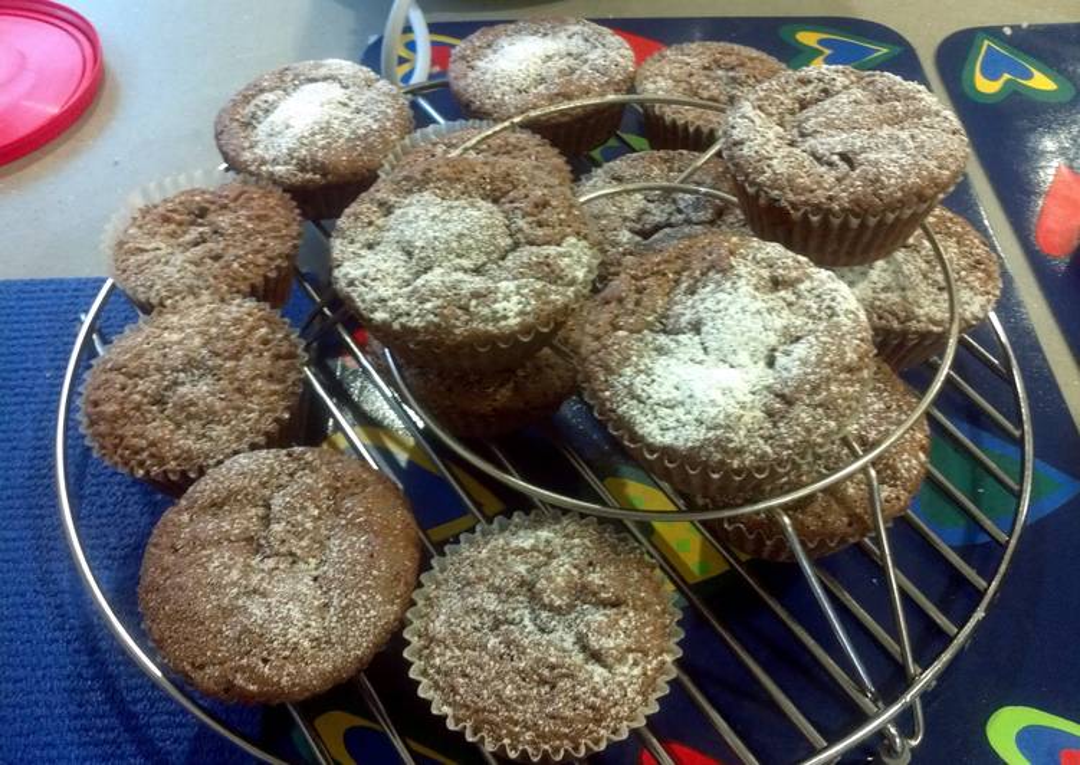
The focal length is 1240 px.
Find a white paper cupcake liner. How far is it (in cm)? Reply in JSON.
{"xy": [478, 732], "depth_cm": 31.5}
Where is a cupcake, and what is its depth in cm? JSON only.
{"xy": [726, 363], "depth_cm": 31.9}
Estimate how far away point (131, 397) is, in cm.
36.2
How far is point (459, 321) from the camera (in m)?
0.334
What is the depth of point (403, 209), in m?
0.359
